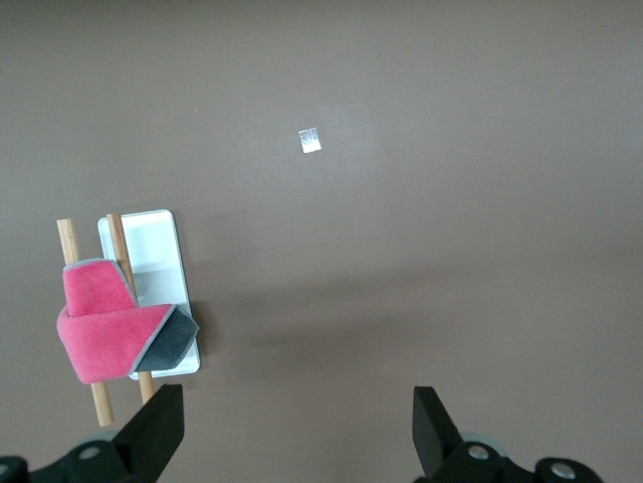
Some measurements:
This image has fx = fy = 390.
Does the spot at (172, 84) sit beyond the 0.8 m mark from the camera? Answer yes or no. No
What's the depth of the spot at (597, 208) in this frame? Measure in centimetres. Looks like 54.8 cm.
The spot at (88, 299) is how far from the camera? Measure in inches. 17.0 in from the camera.
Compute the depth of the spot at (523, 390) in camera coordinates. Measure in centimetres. I'd say 57.7 cm.
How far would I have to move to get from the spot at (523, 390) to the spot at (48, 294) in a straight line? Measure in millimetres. 721 mm or so.
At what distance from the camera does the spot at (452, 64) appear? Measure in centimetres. Approximately 53.0 cm.
